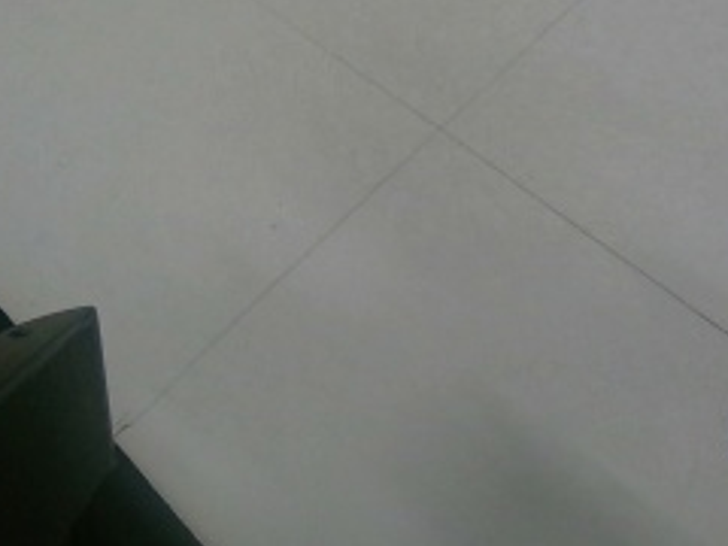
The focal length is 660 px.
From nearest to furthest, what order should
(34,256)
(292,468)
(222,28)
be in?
1. (292,468)
2. (34,256)
3. (222,28)

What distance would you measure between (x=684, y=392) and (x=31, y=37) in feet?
0.666

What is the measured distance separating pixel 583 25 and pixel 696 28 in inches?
1.17

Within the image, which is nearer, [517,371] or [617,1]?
[517,371]

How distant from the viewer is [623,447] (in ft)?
0.449

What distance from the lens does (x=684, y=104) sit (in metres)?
0.171

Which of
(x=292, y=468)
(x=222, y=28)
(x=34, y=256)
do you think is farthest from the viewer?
(x=222, y=28)

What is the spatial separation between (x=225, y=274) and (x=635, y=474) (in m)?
0.102

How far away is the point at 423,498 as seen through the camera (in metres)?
0.136

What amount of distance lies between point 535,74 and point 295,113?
0.214 feet

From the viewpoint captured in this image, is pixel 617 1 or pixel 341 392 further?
pixel 617 1

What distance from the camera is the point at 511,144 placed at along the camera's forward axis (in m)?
0.170

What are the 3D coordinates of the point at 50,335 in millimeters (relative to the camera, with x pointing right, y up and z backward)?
(-38, -8, -79)

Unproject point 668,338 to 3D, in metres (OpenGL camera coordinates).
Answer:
(0.067, -0.015, -0.146)

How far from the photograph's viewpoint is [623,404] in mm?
141

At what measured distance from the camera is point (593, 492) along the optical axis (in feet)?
0.438

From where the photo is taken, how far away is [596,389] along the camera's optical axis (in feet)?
0.467

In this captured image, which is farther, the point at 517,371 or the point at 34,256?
the point at 34,256

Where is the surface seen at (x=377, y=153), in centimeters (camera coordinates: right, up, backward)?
(0.3, 3.1, -17.3)

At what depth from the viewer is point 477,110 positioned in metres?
0.175

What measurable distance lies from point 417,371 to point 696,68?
11.1 centimetres

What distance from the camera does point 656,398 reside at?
5.52 inches
